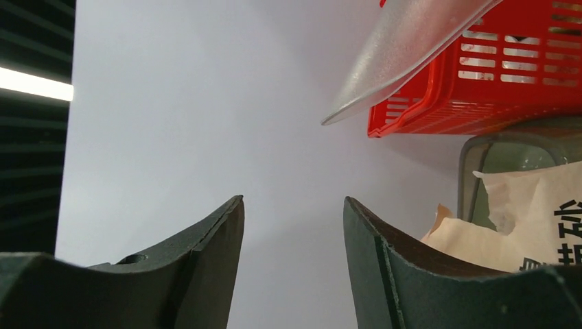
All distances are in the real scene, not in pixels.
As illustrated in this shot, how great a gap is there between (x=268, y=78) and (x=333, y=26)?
18.3cm

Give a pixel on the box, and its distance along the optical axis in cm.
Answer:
[512,154], 46.6 cm

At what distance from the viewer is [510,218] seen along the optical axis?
24.0 centimetres

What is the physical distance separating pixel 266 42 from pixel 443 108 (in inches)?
17.17

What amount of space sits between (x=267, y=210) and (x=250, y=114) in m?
0.22

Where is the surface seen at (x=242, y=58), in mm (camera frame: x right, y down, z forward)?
(-119, -242, 656)

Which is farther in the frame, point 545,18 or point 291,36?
point 291,36

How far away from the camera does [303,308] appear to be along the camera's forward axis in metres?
0.69

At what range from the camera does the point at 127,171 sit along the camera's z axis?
678 millimetres

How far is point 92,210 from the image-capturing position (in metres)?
0.69

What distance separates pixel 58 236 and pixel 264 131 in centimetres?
54.9

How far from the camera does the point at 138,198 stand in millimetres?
682

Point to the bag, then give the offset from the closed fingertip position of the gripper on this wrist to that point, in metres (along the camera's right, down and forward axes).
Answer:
(535, 229), offset (0.182, 0.030, 0.072)

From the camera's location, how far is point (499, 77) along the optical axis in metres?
0.33

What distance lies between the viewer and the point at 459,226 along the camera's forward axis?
0.884 feet

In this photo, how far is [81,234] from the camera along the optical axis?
69.3 centimetres

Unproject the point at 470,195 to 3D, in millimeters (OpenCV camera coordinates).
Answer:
(298, 47, 504)

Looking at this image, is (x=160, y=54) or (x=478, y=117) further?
(x=160, y=54)

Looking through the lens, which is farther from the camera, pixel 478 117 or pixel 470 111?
pixel 478 117
